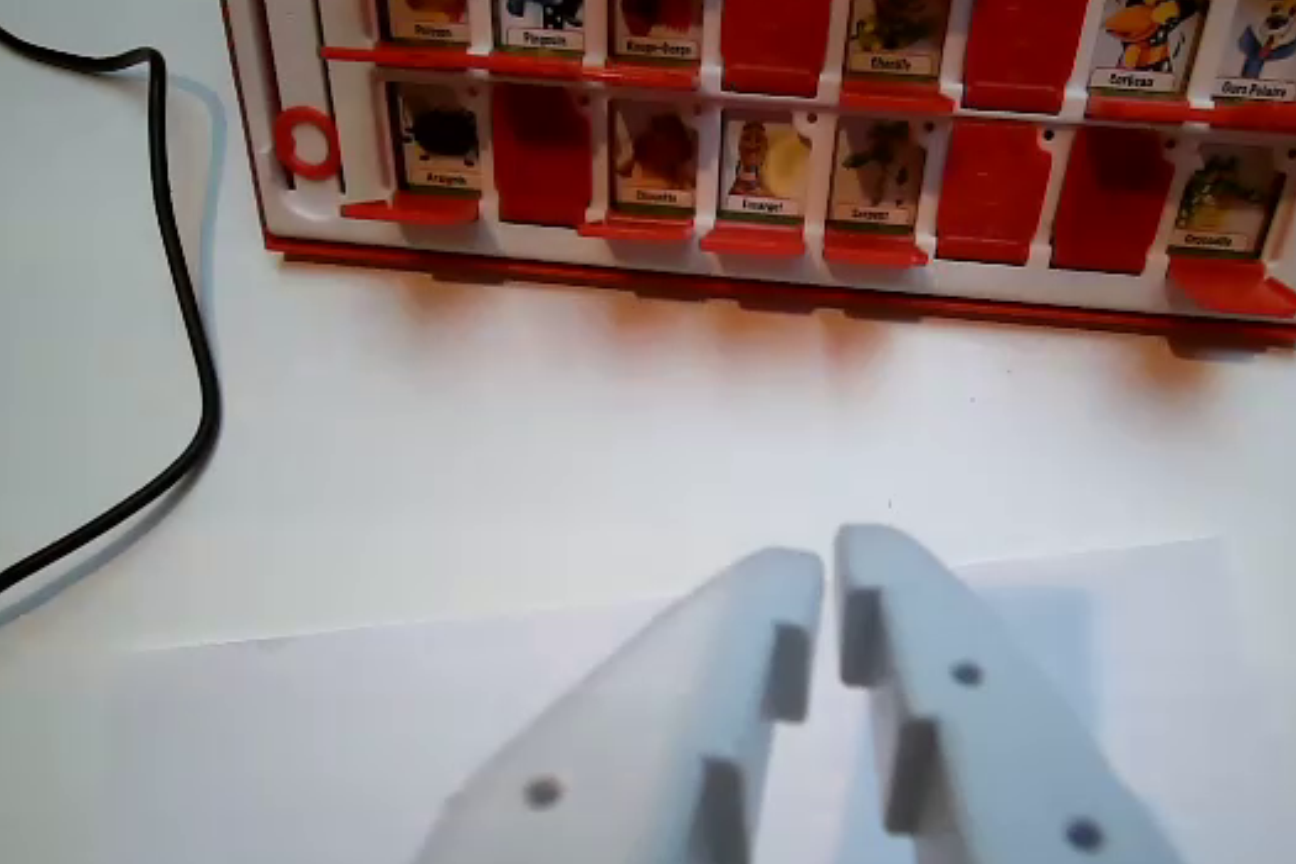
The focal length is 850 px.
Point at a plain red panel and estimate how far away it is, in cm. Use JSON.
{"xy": [541, 151], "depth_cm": 23.8}
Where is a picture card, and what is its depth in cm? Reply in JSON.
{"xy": [435, 144], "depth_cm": 24.0}
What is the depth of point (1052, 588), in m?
0.223
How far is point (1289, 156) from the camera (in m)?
0.225
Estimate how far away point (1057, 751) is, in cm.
7.0
